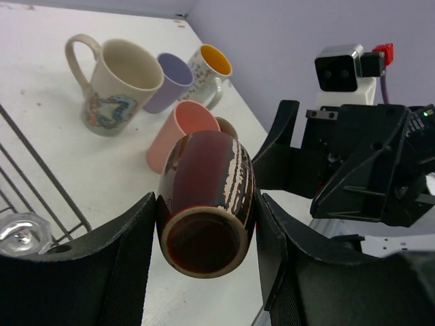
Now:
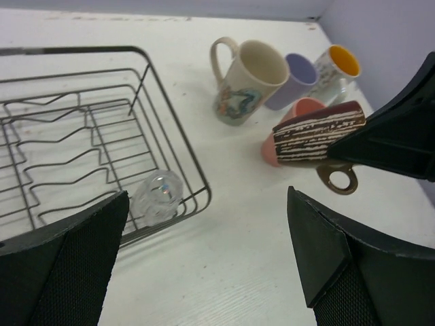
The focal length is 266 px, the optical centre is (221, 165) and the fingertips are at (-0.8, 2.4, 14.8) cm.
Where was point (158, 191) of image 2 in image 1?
[15, 239]
